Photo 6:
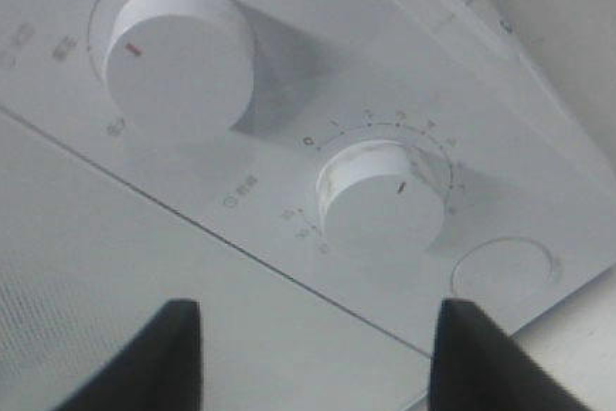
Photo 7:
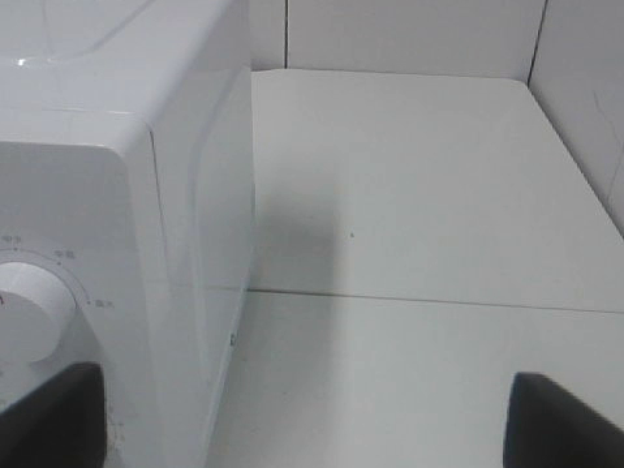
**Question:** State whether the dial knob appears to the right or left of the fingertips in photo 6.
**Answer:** Left

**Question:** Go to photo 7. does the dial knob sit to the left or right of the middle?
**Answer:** Left

